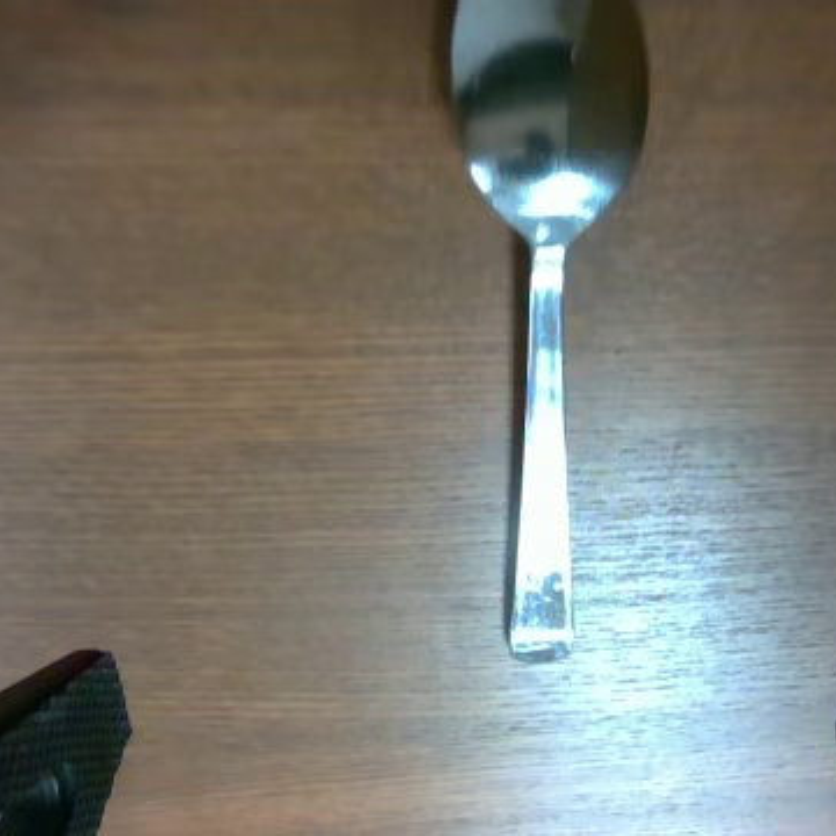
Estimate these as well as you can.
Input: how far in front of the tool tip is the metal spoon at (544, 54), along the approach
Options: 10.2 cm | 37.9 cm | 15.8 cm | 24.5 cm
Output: 10.2 cm
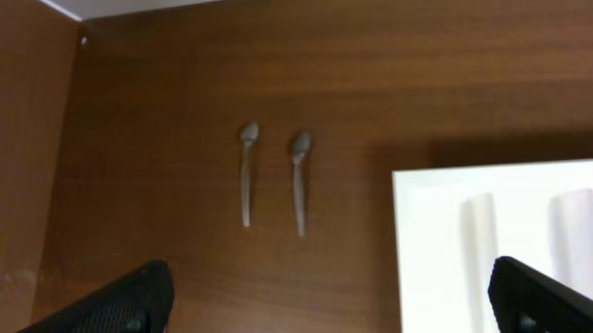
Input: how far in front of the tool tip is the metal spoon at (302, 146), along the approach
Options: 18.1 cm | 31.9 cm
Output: 31.9 cm
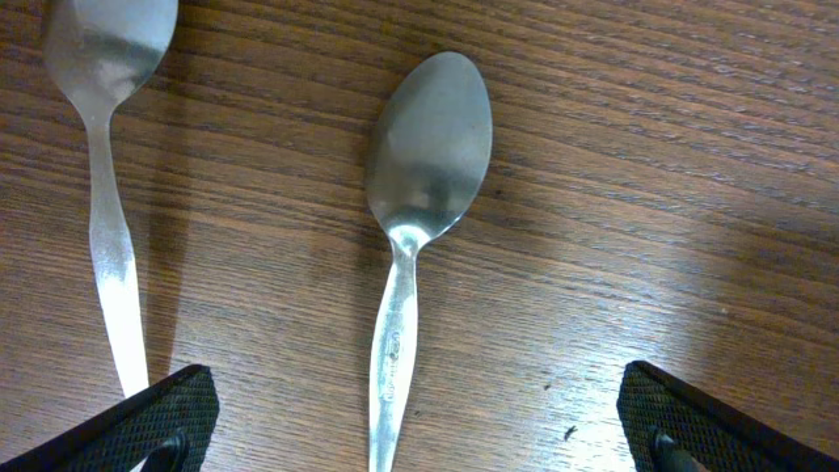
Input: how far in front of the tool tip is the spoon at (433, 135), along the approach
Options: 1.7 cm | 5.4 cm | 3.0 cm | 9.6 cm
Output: 3.0 cm
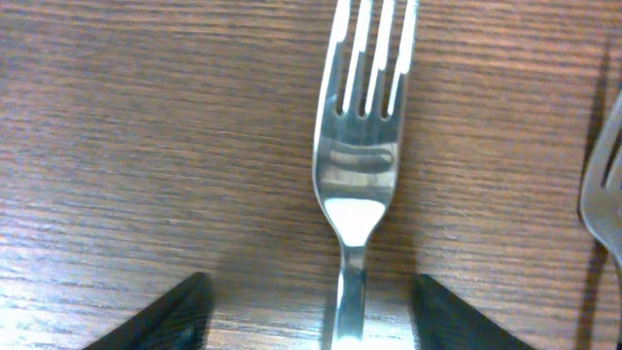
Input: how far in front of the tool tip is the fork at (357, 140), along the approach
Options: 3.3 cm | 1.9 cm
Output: 1.9 cm
